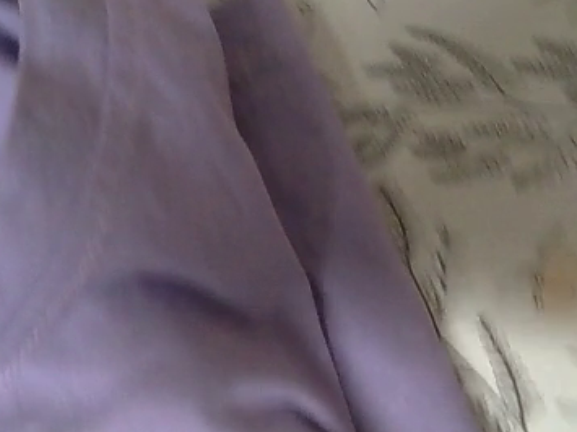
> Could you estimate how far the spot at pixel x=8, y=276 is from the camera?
Close to 0.129 m.
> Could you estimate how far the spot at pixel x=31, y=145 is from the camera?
Close to 0.125 m.
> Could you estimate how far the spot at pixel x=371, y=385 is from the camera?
Close to 0.145 m.
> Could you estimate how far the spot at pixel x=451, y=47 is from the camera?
Close to 0.154 m.
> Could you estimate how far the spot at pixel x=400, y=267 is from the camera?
Close to 0.151 m.
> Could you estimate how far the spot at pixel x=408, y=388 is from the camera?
Close to 0.145 m.
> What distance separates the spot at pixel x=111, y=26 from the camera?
0.130 m from the camera.
